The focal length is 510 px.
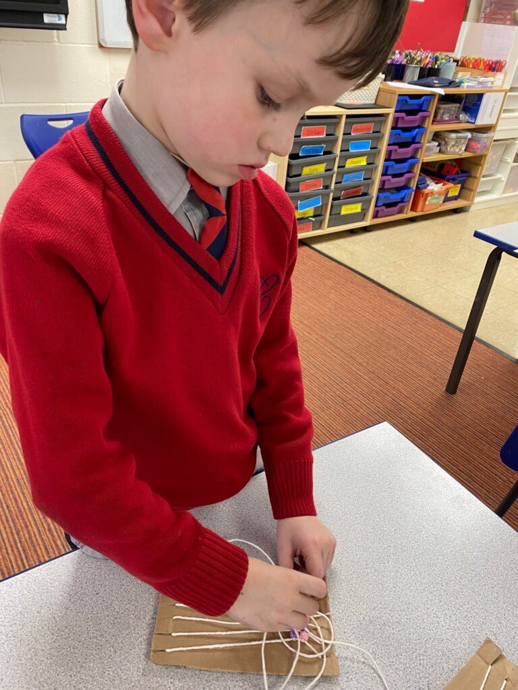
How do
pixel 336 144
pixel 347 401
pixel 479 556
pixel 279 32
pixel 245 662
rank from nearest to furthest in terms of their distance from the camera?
pixel 279 32, pixel 245 662, pixel 479 556, pixel 347 401, pixel 336 144

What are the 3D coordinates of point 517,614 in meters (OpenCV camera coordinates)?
(0.29, 0.30, 0.57)

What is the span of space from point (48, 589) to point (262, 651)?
0.23 m

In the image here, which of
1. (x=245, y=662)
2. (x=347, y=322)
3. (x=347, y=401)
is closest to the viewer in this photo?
(x=245, y=662)

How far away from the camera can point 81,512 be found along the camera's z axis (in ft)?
1.55

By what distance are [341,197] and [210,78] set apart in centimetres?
291

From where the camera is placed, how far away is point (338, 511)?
67 centimetres

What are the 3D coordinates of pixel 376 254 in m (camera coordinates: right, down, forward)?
(0.73, -0.56, 3.15)

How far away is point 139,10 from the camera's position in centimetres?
40

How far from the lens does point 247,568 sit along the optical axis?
1.76 ft

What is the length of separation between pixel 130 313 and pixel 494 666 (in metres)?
0.50

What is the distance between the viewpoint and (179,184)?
517mm

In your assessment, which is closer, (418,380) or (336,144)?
(418,380)

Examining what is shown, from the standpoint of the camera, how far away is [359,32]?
399mm

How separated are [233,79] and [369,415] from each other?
161cm

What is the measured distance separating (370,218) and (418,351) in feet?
4.77

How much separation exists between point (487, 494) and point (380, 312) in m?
1.11

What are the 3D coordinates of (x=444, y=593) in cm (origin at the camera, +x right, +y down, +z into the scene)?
(21, 28, 58)

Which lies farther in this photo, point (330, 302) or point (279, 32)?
point (330, 302)

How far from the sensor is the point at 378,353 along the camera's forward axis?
223cm

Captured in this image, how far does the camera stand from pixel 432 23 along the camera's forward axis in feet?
11.5

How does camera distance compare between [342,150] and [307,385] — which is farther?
[342,150]

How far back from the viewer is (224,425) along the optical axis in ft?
2.19
